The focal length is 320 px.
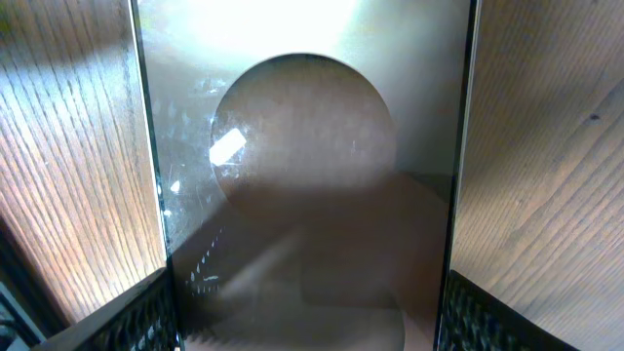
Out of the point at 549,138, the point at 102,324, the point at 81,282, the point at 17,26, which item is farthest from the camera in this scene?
the point at 81,282

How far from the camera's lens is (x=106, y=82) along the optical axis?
17.2cm

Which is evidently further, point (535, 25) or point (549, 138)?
point (549, 138)

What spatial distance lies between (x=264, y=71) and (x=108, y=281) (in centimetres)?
27.7

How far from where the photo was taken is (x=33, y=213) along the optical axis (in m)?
0.22

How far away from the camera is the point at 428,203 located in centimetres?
8.3

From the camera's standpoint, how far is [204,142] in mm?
81

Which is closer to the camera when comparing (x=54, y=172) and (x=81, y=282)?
(x=54, y=172)

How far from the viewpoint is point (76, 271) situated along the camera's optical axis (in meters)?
0.26

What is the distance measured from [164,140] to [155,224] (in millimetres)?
176

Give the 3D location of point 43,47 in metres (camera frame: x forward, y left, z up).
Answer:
(0.161, 0.140, 0.066)

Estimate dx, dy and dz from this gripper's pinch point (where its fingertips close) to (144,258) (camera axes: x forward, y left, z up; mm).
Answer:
(158, 136, -33)

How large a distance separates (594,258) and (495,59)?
0.22m

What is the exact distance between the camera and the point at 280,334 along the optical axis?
9.3cm

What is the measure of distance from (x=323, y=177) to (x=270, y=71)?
0.03m

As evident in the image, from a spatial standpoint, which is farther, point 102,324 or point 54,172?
point 54,172

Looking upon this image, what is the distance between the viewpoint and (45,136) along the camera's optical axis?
0.620ft

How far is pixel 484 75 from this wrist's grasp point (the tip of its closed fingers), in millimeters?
153

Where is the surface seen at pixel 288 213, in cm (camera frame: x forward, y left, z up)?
(8.4, 0.7, -1.0)

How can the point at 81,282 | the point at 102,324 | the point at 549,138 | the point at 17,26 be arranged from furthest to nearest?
the point at 81,282 > the point at 549,138 > the point at 17,26 > the point at 102,324

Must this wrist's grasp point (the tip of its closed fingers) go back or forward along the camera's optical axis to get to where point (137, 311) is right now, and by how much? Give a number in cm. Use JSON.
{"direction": "back", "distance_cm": 2.1}

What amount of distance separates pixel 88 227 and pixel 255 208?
0.21 metres

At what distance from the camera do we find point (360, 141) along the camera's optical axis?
0.08 meters

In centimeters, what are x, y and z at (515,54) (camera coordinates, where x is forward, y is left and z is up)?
(16.8, -10.8, 6.6)

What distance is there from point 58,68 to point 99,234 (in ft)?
0.41

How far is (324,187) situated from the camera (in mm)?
82

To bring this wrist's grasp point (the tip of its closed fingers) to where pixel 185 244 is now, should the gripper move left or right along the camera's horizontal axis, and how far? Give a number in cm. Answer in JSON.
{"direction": "left", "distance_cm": 3.4}
